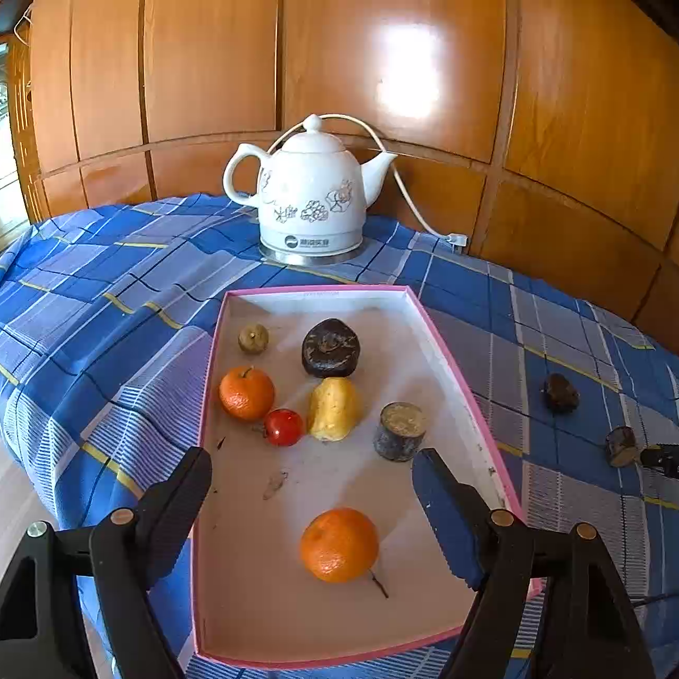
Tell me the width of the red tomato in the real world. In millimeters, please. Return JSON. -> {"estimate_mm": 26}
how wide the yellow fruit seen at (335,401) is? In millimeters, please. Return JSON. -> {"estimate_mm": 35}
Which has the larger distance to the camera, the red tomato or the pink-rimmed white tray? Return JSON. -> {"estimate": "red tomato"}
